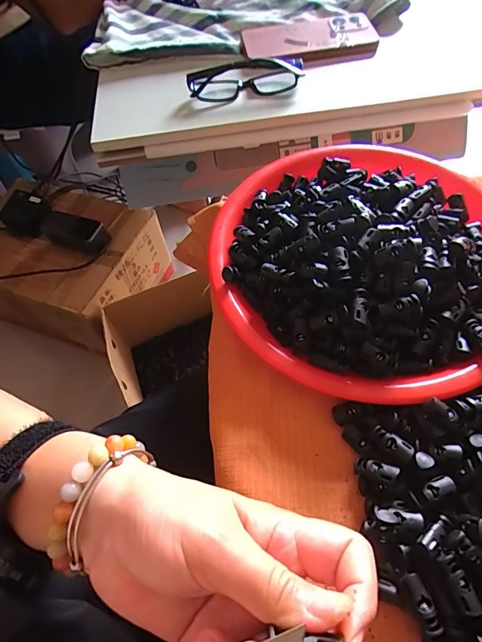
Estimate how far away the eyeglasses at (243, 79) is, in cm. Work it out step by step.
Opposite edges: (188, 88), (304, 71)
True span ≈ 14.0 cm
Apparent span = √((304 - 188)² + (88 - 71)²) = 117 px
Focal length ≈ 390 px
Depth = focal length · true span / apparent span = 390 · 14.0 / 117 = 46.7 cm
